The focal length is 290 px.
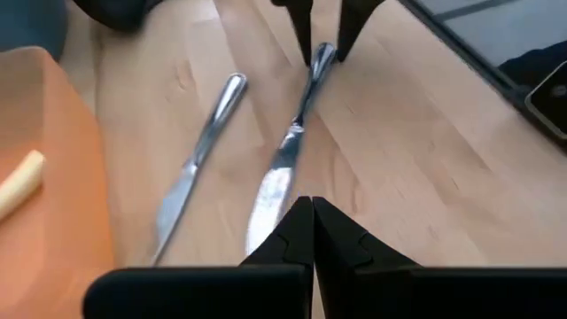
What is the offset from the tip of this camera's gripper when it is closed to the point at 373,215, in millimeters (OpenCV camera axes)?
(50, 18, 87)

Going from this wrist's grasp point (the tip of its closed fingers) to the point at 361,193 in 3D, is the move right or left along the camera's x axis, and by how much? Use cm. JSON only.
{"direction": "right", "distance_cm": 4.5}

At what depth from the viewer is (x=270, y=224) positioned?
0.645ft

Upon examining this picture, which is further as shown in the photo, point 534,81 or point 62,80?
point 534,81

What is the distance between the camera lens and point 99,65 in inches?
11.85

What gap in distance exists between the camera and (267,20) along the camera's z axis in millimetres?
328

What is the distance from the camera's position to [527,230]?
0.19 meters

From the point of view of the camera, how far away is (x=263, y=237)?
192 millimetres

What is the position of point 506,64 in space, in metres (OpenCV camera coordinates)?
(0.207, -0.092, 0.266)

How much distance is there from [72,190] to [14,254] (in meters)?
0.08

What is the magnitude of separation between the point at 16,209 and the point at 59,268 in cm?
12.3

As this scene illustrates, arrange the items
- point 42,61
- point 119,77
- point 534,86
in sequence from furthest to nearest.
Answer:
1. point 119,77
2. point 534,86
3. point 42,61

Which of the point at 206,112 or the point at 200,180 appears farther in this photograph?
the point at 206,112

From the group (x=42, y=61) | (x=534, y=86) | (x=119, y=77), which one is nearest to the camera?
(x=42, y=61)

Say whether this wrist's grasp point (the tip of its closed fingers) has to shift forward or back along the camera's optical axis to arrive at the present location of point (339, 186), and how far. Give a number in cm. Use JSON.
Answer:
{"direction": "forward", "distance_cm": 10.1}

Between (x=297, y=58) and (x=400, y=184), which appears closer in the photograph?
(x=400, y=184)

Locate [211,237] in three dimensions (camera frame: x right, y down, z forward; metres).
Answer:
(-0.051, 0.051, 0.194)

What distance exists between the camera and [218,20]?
333mm

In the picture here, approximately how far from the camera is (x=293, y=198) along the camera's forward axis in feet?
0.68

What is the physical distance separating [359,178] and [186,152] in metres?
0.14

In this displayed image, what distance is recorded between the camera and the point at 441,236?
0.614 feet

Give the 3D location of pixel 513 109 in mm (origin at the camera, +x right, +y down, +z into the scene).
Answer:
(193, -44, 240)

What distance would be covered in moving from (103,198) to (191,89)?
0.407 ft

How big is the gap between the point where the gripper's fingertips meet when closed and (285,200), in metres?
0.10

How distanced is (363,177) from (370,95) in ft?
0.28

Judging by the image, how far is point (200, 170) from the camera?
0.733 feet

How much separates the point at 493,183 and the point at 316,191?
0.13 m
